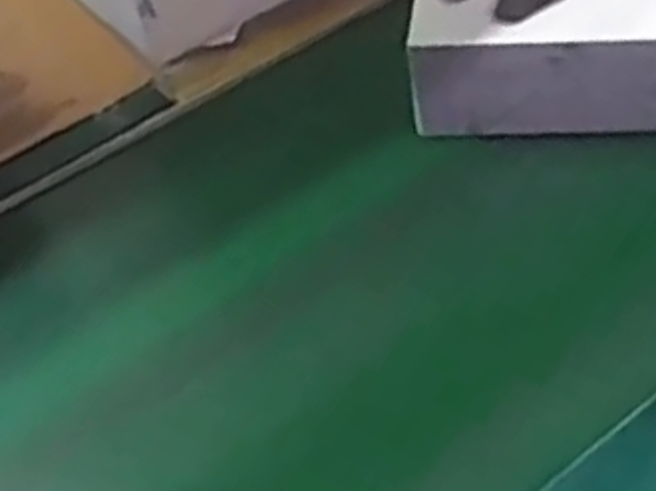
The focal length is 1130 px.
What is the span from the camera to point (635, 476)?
0.619 meters

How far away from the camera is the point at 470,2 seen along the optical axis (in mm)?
768

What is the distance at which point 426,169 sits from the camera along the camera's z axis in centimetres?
79.5

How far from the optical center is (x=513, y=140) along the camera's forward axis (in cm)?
80.7

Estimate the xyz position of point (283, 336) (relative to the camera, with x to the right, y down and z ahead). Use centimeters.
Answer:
(-2.7, 5.6, 71.2)

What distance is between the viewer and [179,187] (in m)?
0.891

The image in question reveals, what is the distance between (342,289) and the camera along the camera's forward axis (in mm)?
728

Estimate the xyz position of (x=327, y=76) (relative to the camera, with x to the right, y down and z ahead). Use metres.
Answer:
(-0.001, -0.139, 0.924)

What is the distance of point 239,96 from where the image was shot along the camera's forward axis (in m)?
0.909

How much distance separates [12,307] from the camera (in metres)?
0.838

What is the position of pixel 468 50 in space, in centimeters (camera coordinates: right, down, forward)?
(9.4, -13.0, 74.6)

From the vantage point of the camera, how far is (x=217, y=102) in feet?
2.940
